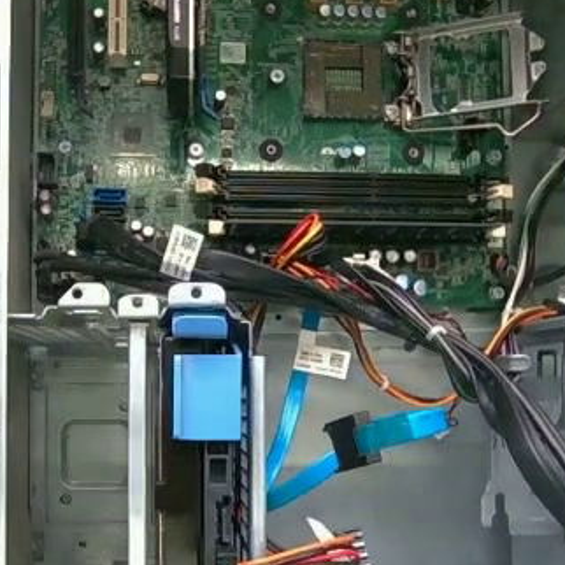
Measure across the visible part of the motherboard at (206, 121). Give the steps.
Physical size ≈ 23.5 cm
Opposite edges: (39, 121), (499, 121)
Size in the image = 499 − 39 = 460 px
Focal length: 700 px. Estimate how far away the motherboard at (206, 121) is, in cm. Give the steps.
Distance from the camera = focal length × physical size / size in the image = 700 × 23.5 / 460 = 35.8 cm
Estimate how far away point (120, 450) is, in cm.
36.4
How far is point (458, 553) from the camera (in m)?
0.374
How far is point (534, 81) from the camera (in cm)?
34.2
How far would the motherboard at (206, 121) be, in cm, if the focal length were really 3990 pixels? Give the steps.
Distance from the camera = focal length × physical size / size in the image = 3990 × 23.5 / 460 = 203.8 cm
